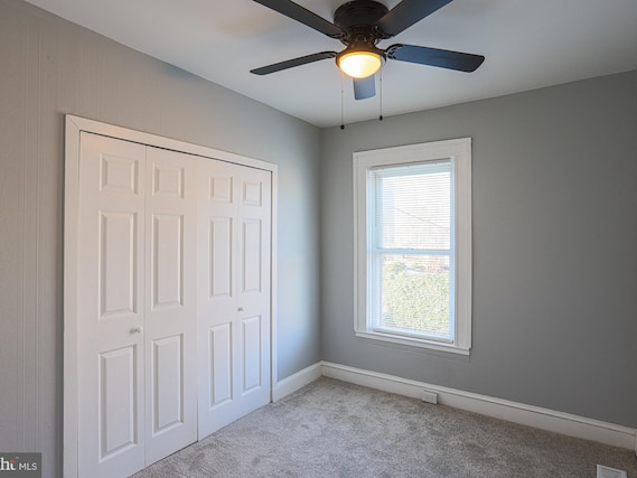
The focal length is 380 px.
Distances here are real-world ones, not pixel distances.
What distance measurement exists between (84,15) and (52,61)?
0.30 metres

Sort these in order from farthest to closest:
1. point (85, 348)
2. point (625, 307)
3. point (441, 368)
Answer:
1. point (441, 368)
2. point (625, 307)
3. point (85, 348)

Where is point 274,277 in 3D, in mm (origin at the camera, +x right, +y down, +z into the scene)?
(-399, 350, 3510)

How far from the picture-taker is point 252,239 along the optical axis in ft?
10.8

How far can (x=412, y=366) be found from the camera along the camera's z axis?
3.56 metres

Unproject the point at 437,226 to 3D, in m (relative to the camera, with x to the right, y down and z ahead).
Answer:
(1.08, -0.11, 3.47)

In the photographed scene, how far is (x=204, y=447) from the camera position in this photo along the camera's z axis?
8.89ft

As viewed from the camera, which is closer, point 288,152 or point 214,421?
point 214,421

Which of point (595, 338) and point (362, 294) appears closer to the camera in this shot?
point (595, 338)

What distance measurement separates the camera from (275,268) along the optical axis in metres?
3.53

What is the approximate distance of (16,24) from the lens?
192 centimetres

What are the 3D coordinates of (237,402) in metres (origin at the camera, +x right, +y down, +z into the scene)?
(-0.66, 1.34, 3.13)

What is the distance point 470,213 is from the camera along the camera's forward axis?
3263mm

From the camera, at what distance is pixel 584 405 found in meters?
2.80

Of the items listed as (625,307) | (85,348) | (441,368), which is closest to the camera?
(85,348)

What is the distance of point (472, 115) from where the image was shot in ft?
10.7

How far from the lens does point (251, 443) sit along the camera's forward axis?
2.75 metres

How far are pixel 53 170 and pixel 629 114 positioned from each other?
3678mm

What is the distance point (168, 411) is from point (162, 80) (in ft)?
7.37

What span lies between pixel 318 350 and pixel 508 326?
1912mm

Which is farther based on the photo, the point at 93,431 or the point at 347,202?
the point at 347,202

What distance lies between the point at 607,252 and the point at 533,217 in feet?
1.76

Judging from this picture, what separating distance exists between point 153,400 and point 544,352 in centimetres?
288
